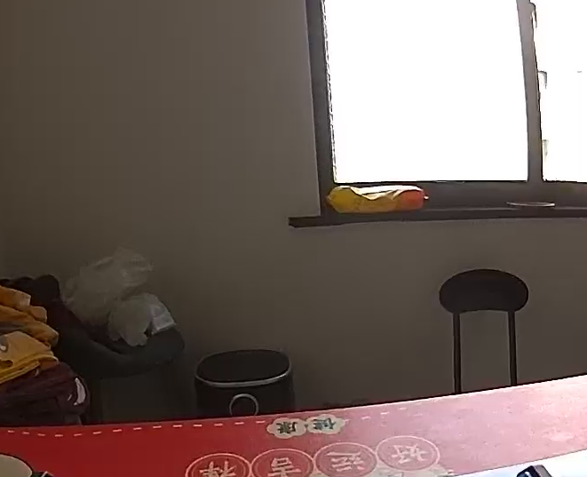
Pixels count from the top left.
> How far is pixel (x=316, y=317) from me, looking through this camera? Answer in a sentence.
The estimated depth of pixel (x=316, y=317) from the camera is 1.428 metres.
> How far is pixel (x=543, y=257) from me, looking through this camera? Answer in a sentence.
The estimated depth of pixel (x=543, y=257) from the camera is 1.491 metres.
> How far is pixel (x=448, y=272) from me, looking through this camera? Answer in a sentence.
The estimated depth of pixel (x=448, y=272) from the camera is 1.459 metres.
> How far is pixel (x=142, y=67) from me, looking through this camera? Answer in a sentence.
The estimated depth of pixel (x=142, y=67) from the camera is 1.340 metres.
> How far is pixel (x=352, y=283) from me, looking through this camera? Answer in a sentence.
The estimated depth of pixel (x=352, y=283) from the camera is 1.434 metres.
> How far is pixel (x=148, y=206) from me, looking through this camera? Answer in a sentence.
The estimated depth of pixel (x=148, y=206) from the camera is 1.364 metres.
